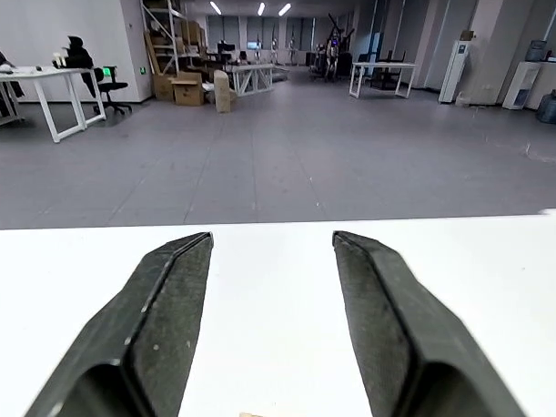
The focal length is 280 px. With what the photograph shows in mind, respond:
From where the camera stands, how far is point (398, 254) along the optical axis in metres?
0.073

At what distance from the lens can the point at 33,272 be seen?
0.366 meters

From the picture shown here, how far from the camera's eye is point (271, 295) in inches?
13.51

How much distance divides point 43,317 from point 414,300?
1.310ft

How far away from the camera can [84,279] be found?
0.359 metres

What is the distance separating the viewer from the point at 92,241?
42.6 centimetres

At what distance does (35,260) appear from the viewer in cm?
38.6

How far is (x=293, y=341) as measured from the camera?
285 millimetres

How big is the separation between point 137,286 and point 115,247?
41.6 centimetres

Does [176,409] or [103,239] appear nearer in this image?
[176,409]

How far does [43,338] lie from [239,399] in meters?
0.221

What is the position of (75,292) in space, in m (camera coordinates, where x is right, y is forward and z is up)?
(-0.253, 0.338, -0.105)

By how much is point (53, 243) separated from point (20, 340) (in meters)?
0.186

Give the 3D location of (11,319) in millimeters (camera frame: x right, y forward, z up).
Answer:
(-301, 300, -125)

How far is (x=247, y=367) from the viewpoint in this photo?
10.26 inches

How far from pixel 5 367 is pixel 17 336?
0.135 feet

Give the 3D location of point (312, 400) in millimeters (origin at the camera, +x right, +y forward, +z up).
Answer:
(30, 236, -169)

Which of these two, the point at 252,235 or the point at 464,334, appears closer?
the point at 464,334

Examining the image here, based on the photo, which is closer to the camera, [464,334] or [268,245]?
[464,334]

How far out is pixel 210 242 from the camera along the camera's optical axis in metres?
0.100

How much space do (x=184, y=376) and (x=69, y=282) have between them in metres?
0.378
